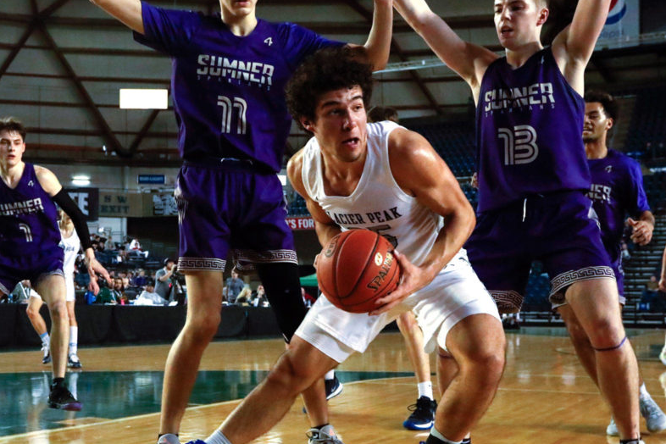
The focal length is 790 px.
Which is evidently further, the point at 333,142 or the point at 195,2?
the point at 195,2

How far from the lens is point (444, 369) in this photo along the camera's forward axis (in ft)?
11.6

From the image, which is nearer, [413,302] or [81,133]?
[413,302]

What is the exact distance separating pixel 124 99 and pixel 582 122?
23298 mm

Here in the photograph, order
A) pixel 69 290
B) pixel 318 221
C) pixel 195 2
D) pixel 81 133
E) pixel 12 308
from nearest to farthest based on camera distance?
pixel 318 221 → pixel 69 290 → pixel 12 308 → pixel 195 2 → pixel 81 133

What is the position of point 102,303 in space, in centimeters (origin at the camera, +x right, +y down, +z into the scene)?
(-398, 141, 1349)

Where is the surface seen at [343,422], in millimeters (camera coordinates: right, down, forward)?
(62, 1180, 4594)

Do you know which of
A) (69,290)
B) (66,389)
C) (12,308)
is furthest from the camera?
(12,308)

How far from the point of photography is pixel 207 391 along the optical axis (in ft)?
20.4

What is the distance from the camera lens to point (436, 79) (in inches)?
1046

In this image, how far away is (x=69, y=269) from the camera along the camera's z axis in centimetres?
901

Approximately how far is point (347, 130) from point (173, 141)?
27.9 metres

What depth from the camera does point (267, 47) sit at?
3443 millimetres

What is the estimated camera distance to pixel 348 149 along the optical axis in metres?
2.70

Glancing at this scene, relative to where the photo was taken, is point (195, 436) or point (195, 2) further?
point (195, 2)

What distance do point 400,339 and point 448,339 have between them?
40.4ft

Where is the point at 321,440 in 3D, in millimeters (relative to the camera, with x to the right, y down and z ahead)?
(-49, 938, 3351)

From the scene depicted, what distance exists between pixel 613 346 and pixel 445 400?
746 mm

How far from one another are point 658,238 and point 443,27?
20.2 m

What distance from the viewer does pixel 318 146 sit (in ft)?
9.77

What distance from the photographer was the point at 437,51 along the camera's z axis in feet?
12.6

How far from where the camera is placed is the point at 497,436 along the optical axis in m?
4.14

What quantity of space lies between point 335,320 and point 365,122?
0.71 m
